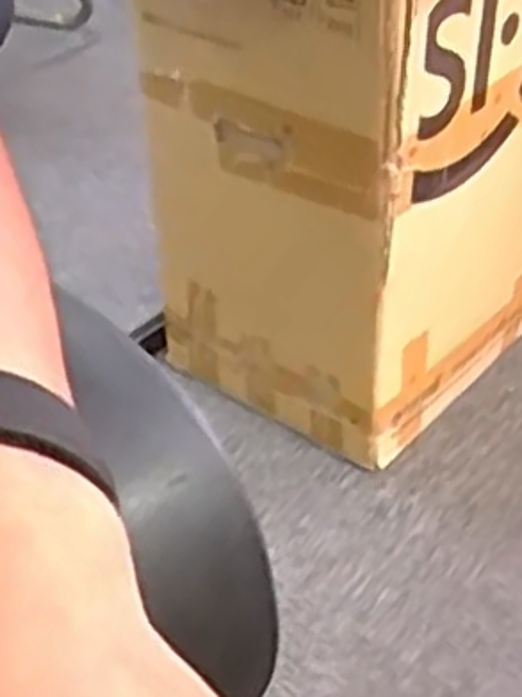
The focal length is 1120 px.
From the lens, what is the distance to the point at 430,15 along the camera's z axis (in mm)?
856

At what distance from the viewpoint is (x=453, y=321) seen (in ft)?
4.11

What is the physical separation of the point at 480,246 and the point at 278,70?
391 mm

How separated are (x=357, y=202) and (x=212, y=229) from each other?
0.20m

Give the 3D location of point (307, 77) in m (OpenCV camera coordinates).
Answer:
(0.039, -0.227, 0.925)

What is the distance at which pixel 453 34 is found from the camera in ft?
2.99

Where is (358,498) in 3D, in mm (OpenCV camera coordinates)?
(100, 151, 1145)

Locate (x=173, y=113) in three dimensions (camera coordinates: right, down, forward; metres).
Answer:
(-0.084, -0.226, 1.064)

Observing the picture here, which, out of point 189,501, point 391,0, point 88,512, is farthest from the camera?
point 391,0

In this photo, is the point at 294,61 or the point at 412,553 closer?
the point at 294,61

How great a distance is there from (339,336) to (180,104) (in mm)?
268

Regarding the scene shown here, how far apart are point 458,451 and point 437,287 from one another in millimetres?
186

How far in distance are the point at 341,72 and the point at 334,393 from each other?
1.151 ft

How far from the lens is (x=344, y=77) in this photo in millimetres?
896

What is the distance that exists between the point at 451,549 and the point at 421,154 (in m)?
0.40

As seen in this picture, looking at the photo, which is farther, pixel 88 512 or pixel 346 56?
pixel 346 56

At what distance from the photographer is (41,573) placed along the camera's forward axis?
0.22m

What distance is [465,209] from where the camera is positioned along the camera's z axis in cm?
122.2

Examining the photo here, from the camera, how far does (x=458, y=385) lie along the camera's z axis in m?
1.27

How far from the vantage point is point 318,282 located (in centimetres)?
106.1

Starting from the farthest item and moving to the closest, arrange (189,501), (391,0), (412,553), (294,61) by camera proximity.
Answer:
(412,553)
(294,61)
(391,0)
(189,501)

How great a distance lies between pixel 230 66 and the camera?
0.98 metres
